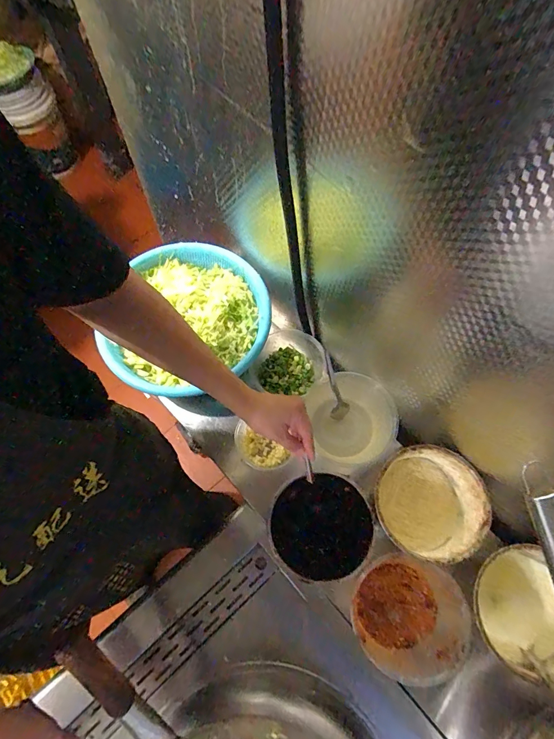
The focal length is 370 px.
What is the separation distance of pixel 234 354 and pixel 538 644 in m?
0.674

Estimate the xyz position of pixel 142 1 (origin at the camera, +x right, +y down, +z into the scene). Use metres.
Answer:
(-0.184, -0.498, 0.524)

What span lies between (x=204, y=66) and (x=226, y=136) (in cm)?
8.3

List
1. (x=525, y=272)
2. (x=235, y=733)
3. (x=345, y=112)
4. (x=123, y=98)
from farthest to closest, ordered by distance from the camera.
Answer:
(x=123, y=98) → (x=235, y=733) → (x=345, y=112) → (x=525, y=272)

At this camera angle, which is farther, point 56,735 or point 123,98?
point 123,98

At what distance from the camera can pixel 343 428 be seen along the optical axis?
71.9 cm

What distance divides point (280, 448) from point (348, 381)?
0.182m

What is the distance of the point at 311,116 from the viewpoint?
0.421 metres

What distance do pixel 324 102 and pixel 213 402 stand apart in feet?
1.734

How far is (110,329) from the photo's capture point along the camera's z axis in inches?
19.22

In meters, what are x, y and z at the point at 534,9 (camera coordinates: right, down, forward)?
(0.171, -0.239, 0.263)

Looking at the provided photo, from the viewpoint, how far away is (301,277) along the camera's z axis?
0.643m

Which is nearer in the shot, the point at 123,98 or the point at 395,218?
the point at 395,218

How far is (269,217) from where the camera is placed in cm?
61.0

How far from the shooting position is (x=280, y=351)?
75.9 cm

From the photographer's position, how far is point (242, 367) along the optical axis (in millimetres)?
710

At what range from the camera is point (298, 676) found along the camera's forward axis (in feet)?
2.043

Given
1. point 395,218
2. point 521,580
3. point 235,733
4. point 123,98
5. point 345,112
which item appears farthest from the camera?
point 123,98

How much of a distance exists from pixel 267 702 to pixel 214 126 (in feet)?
3.007

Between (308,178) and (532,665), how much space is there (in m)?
0.746

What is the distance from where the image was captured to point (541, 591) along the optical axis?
1.888ft

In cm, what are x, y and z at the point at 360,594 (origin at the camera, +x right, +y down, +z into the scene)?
(13.8, 37.7, 60.3)

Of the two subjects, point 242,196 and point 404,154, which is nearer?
point 404,154
